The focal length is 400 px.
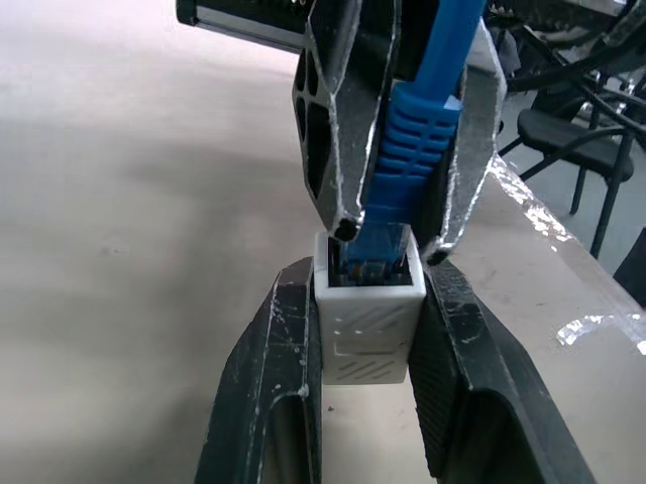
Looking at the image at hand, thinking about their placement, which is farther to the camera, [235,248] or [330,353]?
[235,248]

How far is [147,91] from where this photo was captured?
0.709ft

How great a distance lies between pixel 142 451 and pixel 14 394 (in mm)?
32

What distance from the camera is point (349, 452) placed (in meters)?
0.091

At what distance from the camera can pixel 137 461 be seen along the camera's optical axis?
3.34 inches

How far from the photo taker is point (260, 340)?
66 millimetres

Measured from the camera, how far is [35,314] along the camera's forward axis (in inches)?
4.07

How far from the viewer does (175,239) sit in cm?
13.3

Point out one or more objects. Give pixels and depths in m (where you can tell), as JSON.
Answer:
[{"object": "blue cable", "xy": [404, 151]}, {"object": "white coupler", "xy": [368, 334], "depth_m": 0.080}]

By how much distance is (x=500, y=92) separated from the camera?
0.077m

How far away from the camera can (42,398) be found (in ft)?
0.295

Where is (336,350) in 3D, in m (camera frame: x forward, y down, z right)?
(0.084, 0.023, 0.003)

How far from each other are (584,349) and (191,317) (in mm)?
131

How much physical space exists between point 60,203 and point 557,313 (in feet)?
0.601

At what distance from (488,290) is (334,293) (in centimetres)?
9.8

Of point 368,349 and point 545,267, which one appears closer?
point 368,349

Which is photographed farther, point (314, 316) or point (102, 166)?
point (102, 166)

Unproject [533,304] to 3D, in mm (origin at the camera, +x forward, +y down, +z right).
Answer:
(150, 24, 79)
